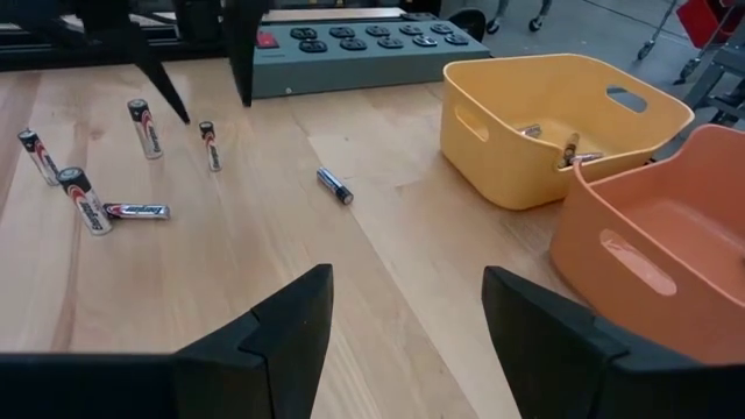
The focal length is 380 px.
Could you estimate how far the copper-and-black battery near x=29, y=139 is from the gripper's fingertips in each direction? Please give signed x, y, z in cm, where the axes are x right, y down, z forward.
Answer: (-24.6, -6.8, 14.7)
